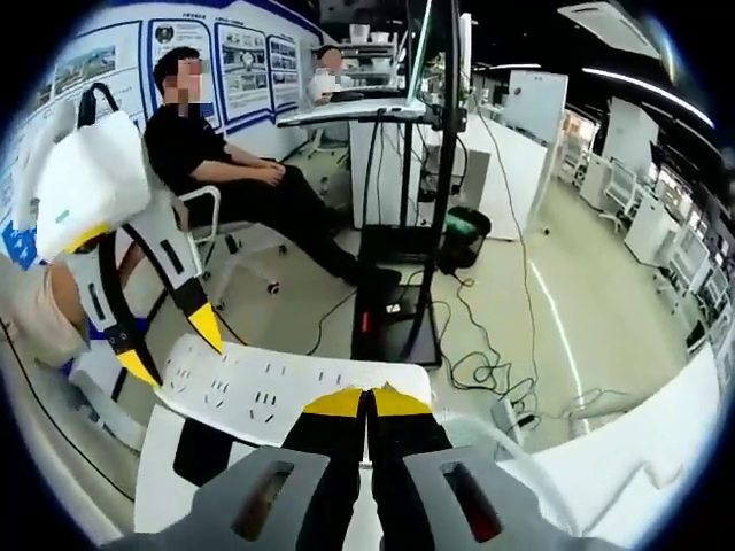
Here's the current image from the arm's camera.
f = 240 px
the surface at (548, 141) vs the surface at (432, 473) closest ... the surface at (432, 473)
larger camera distance the surface at (481, 129) or the surface at (334, 366) ... the surface at (481, 129)
sensor-to-surface at (289, 133) distance ... 290 centimetres
farther target (the surface at (236, 144), the surface at (254, 247)) ... the surface at (236, 144)
the surface at (481, 129) / the surface at (289, 133) distance ... 276 centimetres
3D dist the surface at (548, 141) to the surface at (236, 144) ... 266 centimetres
